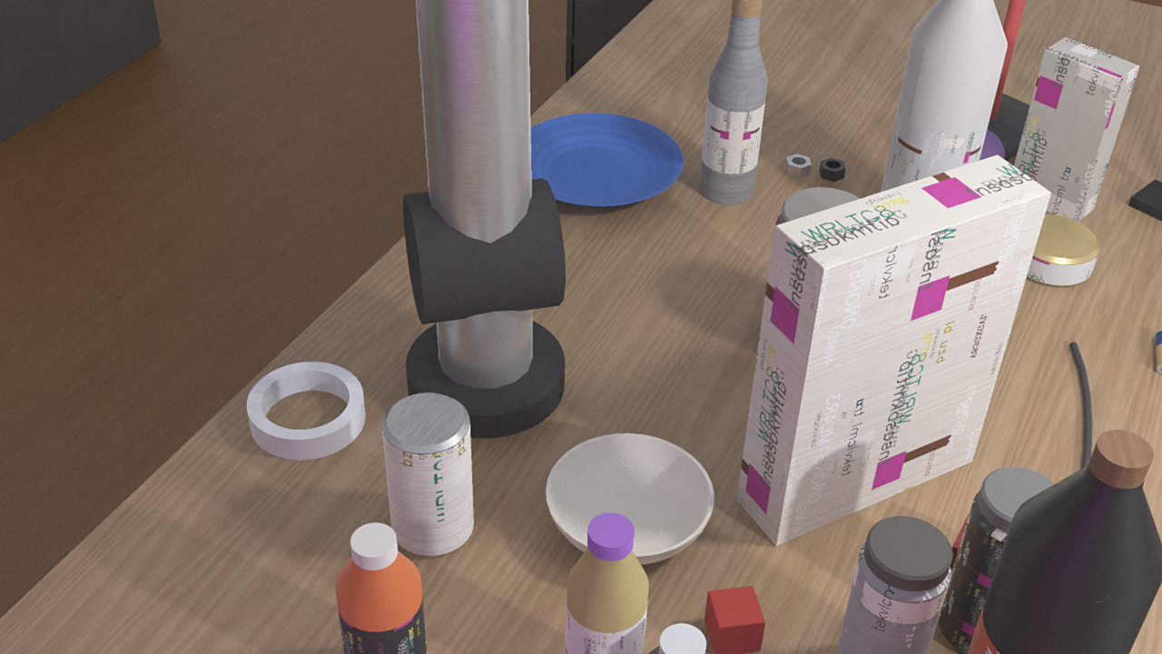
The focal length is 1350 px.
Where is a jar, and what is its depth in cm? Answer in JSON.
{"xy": [897, 589], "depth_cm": 89.7}
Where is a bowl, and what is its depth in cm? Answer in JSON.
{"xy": [633, 490], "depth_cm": 112.8}
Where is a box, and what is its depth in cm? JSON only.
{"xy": [1074, 123], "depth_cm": 139.9}
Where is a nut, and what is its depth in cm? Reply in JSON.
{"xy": [798, 165], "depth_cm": 150.4}
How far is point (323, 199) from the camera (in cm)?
265.5
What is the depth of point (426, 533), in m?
1.052
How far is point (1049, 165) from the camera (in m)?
1.442
